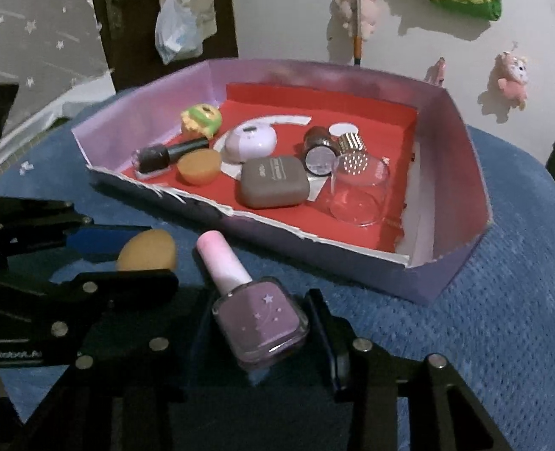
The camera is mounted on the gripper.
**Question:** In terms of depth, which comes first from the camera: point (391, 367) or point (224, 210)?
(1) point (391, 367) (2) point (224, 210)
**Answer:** (1)

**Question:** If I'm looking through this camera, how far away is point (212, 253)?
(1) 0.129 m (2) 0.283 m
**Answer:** (1)

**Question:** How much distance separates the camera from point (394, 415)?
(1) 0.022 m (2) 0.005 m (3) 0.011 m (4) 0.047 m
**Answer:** (4)

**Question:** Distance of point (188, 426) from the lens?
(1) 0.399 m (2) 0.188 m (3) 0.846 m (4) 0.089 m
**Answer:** (4)

